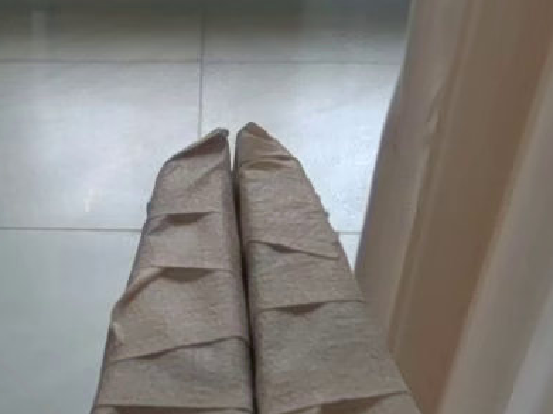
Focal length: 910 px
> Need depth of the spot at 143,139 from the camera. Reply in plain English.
In camera coordinates, the spot at 143,139 has a depth of 69.3 inches.
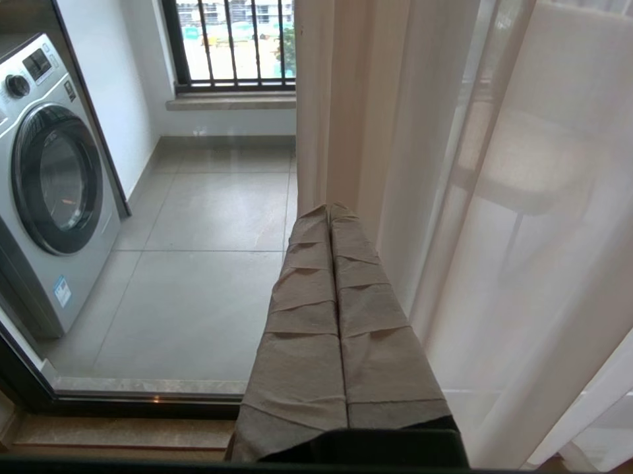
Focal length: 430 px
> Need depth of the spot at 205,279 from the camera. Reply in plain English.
In camera coordinates, the spot at 205,279 has a depth of 60.2 inches.
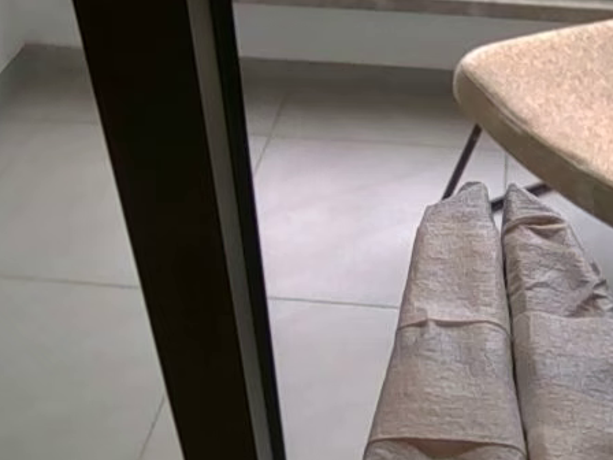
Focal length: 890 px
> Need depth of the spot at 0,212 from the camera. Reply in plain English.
In camera coordinates, the spot at 0,212 has a depth of 73.5 inches.
